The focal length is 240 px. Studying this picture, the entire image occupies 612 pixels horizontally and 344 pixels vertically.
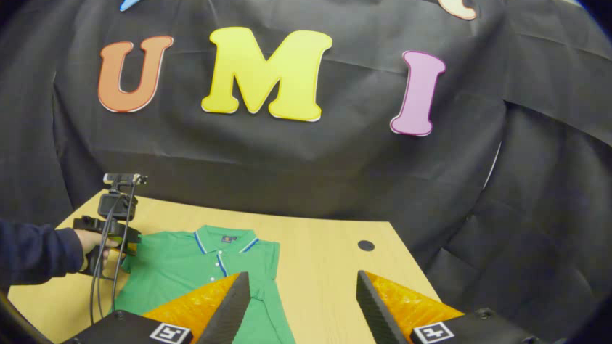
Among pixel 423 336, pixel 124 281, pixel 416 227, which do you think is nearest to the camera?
pixel 423 336

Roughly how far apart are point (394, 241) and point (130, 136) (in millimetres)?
971

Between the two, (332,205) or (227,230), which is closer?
(227,230)

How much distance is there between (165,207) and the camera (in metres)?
0.677

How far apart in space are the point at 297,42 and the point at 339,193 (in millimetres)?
553

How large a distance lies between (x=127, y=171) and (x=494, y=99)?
139.9cm

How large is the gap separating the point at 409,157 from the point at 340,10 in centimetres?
58.8

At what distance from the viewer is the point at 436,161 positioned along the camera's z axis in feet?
2.386

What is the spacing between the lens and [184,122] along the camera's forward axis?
0.632 metres

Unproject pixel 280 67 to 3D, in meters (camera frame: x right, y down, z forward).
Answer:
(-0.071, -0.339, 0.607)

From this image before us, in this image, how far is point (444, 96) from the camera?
2.126ft

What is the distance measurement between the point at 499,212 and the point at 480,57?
26.84 inches

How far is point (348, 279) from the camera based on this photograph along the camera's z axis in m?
0.512

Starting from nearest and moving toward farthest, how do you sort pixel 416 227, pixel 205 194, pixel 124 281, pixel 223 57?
pixel 124 281
pixel 223 57
pixel 205 194
pixel 416 227

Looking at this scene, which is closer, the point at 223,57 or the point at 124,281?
the point at 124,281

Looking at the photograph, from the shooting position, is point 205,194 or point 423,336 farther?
point 205,194

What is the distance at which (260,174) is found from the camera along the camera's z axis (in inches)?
28.09

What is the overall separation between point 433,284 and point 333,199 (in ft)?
2.440

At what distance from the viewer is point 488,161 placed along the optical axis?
0.721m

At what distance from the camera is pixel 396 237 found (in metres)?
0.728

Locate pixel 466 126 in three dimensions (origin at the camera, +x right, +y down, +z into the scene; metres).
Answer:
(0.579, -0.188, 0.685)

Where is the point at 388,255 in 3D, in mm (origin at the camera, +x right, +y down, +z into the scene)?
(246, 279, 626)

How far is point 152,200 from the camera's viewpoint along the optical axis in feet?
2.296
